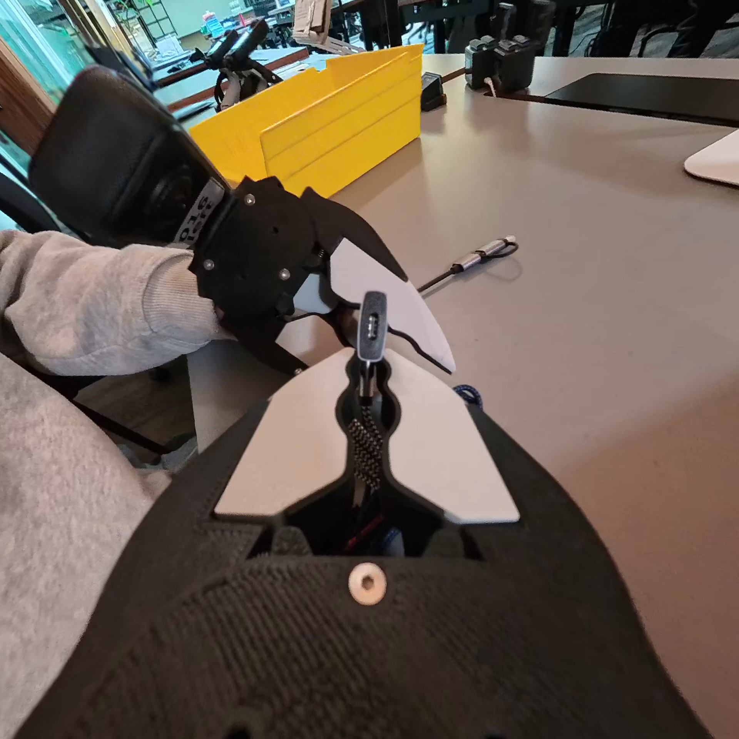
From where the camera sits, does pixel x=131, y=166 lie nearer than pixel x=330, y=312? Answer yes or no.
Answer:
yes
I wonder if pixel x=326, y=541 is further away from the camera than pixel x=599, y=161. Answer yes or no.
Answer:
no
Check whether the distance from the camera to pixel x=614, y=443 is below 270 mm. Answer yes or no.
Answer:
yes
